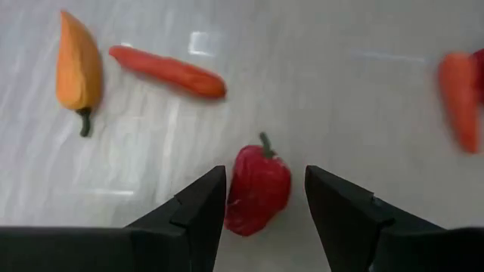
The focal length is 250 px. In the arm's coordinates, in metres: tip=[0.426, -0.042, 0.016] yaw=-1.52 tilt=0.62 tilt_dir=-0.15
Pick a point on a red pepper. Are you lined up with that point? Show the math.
Red pepper: at (259, 192)
Going straight down, the gripper lands at: (266, 181)
Gap right in the image: about -0.004 m
Gap up in the image: about -0.005 m
Image right, in the arm's axes = (cos(yaw), sin(yaw)) = (cos(-1.52), sin(-1.52)) = (0.051, -0.999)
Image up, in the arm's axes = (-sin(yaw), cos(yaw)) = (0.999, 0.051)
Move = gap right * image right + gap up * image up = -0.004 * (0.051, -0.999) + (-0.005) * (0.999, 0.051) = (-0.005, 0.004) m
New position = tip + move = (0.426, -0.042) + (-0.005, 0.004) = (0.421, -0.038) m
Length of the move = sqrt((-0.005)^2 + 0.004^2) = 0.006 m
Lined up (within 0.02 m)? 0.006 < 0.02, so yes
